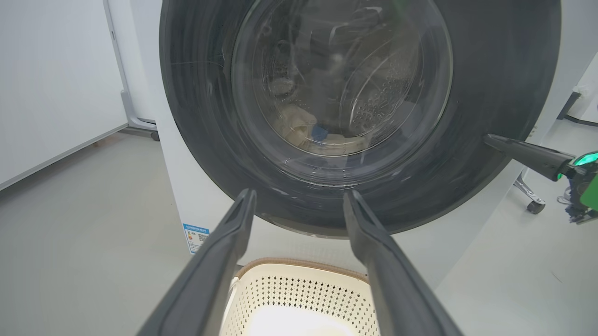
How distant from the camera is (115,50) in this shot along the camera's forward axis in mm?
1005

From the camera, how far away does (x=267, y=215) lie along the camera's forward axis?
1.301ft

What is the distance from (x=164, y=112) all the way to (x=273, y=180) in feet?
0.707

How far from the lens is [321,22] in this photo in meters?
0.305

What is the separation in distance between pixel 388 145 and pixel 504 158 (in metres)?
0.146

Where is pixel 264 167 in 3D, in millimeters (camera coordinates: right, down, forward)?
(-59, 7, 390)

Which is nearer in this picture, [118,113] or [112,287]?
[112,287]

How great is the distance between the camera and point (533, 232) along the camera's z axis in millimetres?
799

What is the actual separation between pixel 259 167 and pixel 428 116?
26.9 cm

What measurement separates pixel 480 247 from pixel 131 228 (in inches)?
43.34

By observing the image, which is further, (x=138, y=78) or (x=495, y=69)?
(x=138, y=78)

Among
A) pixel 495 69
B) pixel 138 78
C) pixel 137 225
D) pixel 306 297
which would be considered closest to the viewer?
pixel 495 69

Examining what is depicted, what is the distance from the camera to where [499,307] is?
1.802 feet

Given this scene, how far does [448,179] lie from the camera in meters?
0.316

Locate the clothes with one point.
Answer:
[299,131]

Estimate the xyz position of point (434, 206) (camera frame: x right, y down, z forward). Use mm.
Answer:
(200, 63, 333)

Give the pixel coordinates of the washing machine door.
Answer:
[490, 94]

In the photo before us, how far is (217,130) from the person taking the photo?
355 millimetres

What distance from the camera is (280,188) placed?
0.387 m
